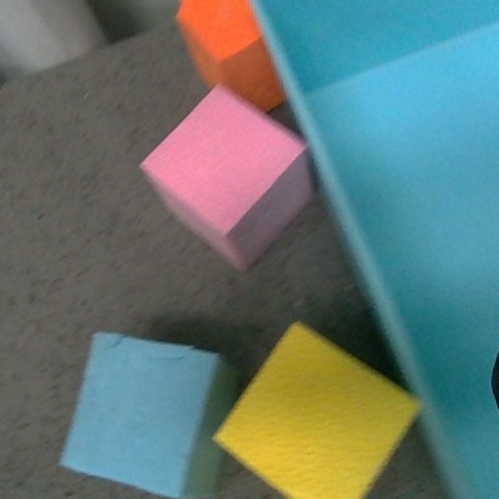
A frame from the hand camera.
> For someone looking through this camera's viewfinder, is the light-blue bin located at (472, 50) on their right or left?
right
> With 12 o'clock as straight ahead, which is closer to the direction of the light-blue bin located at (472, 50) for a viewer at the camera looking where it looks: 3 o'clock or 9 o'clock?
3 o'clock
